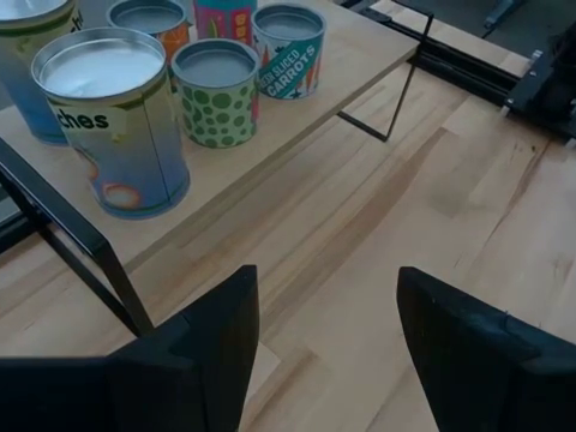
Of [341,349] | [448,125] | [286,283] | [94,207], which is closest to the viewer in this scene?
[94,207]

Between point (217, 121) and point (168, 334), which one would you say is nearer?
point (168, 334)

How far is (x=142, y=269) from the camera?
0.411 meters

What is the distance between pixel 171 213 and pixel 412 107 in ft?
1.537

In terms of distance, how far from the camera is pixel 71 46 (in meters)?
0.219

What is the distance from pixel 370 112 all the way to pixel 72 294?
46.3cm

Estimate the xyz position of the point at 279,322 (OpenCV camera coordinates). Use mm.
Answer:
(-9, 105, 384)

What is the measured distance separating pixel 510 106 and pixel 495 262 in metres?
0.291

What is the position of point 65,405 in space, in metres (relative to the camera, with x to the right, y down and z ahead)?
(-0.020, 0.017, 0.036)

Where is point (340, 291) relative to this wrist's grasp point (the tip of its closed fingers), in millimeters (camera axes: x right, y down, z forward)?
(42, 59, 300)

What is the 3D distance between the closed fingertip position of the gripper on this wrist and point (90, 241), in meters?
0.163

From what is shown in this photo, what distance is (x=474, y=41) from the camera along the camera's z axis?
736mm

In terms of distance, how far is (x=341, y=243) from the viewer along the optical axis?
445 mm

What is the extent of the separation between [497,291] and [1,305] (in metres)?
0.510

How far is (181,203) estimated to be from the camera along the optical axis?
0.278 metres

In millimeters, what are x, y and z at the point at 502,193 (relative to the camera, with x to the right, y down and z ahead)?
(286, -30, 509)

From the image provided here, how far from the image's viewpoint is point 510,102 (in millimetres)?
593

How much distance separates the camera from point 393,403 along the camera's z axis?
0.344m

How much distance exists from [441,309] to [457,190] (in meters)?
0.472

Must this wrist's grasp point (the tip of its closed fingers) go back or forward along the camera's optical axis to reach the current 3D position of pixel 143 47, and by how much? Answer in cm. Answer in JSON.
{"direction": "forward", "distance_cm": 11.2}

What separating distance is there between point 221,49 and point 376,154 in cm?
30.0

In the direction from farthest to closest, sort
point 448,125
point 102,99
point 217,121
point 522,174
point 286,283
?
point 448,125, point 522,174, point 286,283, point 217,121, point 102,99

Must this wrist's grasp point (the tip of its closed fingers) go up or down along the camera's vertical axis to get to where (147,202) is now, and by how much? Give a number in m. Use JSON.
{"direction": "up", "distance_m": 0.029}

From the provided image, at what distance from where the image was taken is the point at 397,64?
1.370ft

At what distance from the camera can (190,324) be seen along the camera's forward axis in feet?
0.224

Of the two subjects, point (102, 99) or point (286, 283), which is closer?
point (102, 99)

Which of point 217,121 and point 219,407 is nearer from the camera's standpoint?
point 219,407
